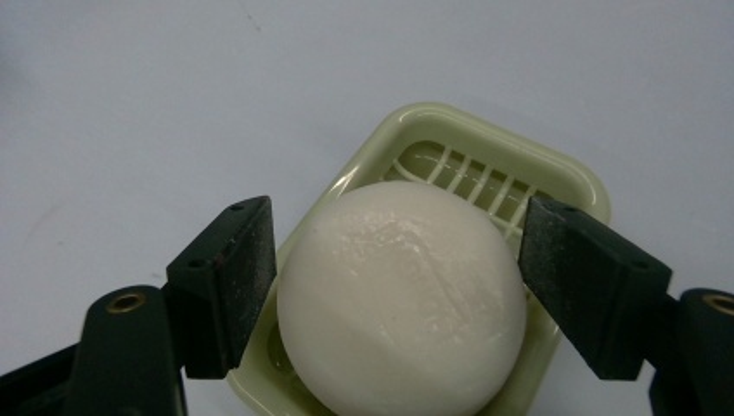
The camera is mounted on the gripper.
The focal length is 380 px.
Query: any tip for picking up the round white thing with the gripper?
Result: close both fingers evenly on opposite sides of it and lift gently, since its smooth rounded surface could slip.
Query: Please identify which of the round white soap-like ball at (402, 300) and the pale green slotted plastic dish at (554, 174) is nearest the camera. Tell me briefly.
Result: That's the round white soap-like ball.
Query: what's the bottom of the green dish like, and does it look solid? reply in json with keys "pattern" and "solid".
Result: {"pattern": "slotted grid of thin bars", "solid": false}
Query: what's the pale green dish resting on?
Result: a plain whitish surface
